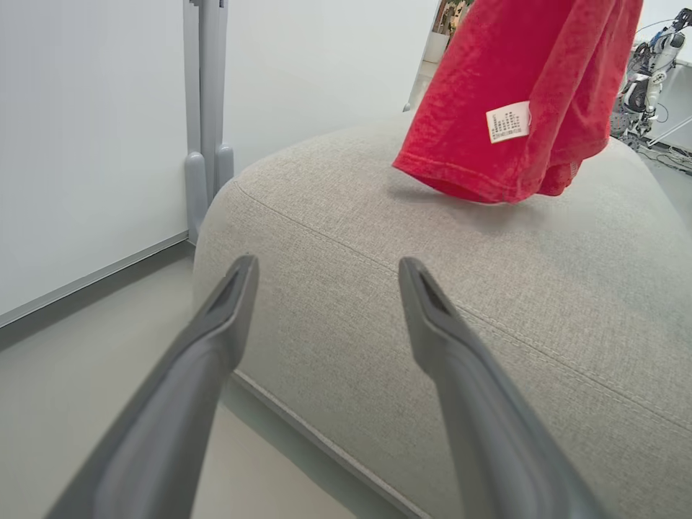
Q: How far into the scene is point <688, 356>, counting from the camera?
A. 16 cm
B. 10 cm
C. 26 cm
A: C
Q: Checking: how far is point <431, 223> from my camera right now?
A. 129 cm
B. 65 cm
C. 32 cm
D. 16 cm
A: C
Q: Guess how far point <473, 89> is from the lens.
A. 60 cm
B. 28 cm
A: B
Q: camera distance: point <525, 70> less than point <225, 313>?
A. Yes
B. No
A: B
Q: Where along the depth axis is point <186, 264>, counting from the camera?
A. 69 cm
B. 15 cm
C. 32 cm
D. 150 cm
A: A
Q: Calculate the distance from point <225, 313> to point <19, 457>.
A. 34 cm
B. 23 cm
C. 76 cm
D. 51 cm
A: D
